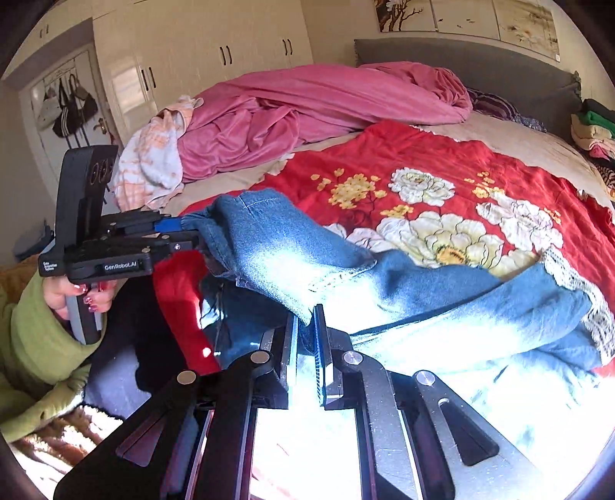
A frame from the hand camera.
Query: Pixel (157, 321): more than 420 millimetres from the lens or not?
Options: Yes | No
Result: No
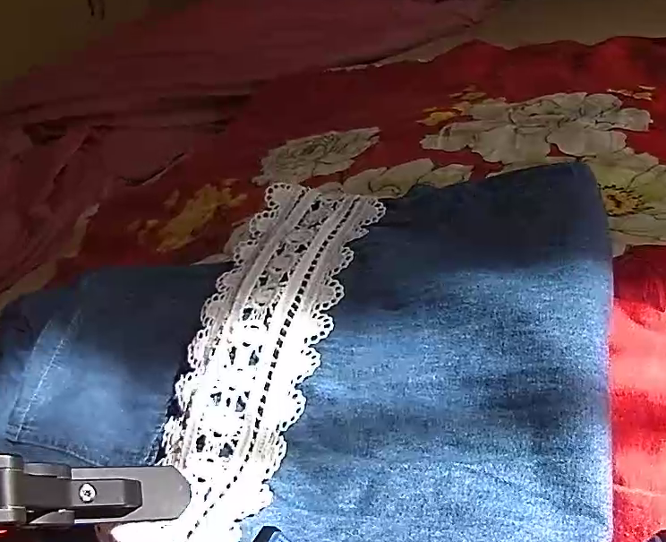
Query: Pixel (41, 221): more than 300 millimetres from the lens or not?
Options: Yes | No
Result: Yes
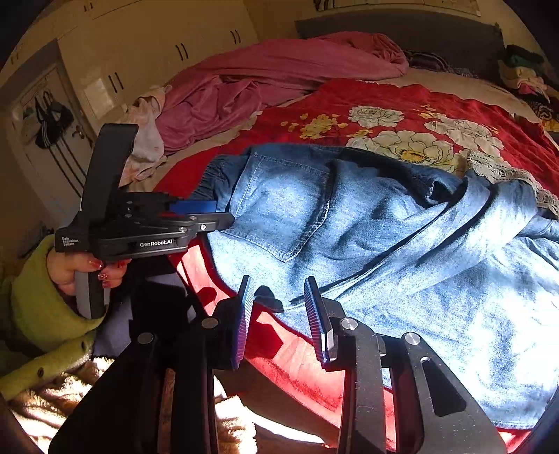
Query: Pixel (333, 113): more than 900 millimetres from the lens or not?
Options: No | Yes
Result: No
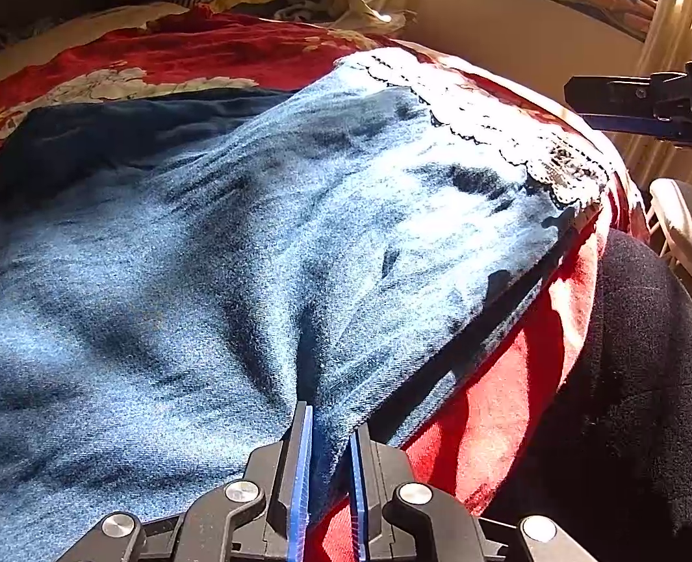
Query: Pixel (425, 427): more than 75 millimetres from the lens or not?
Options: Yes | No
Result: Yes
